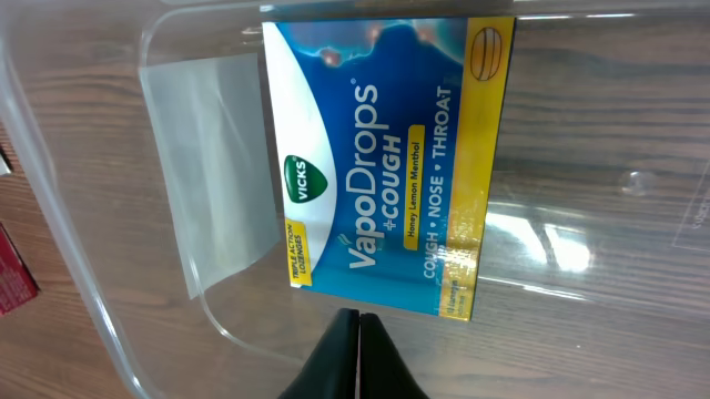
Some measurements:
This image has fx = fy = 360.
- nearer item, the spot at (607,254) vs the spot at (295,95): the spot at (295,95)
- the spot at (342,28) range from camera: 0.11 m
- the spot at (398,65) distance from the spot at (342,28): 0.02 m
- distance camera to the spot at (398,65): 0.11 m
